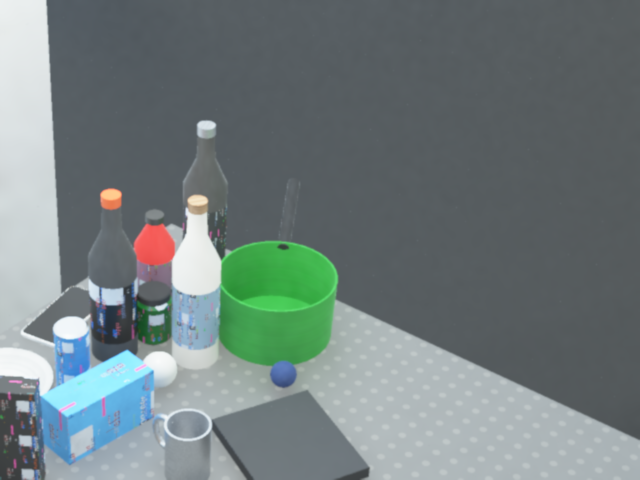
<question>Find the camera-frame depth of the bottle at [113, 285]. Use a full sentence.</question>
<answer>The distance between the camera and the bottle at [113, 285] comes out to 2.12 m.</answer>
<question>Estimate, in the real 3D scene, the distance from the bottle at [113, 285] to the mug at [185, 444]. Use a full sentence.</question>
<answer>The segment joining the bottle at [113, 285] and the mug at [185, 444] has a length of 0.32 m.</answer>
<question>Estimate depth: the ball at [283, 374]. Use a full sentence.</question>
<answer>The ball at [283, 374] lies at roughly 2.16 m from the camera.</answer>
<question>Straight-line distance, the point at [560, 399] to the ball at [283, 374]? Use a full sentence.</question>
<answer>The segment joining the point at [560, 399] and the ball at [283, 374] has a length of 1.45 m.</answer>
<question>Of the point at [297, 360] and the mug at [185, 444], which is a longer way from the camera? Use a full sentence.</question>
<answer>Of the two, the point at [297, 360] and the mug at [185, 444], the farther is the point at [297, 360].</answer>
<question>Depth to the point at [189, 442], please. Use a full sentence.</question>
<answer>From the lens, the point at [189, 442] is about 1.93 m away.</answer>
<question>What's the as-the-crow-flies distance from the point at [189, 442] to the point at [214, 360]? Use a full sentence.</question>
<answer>The estimated distance from the point at [214, 360] to the point at [189, 442] is 0.30 m.</answer>
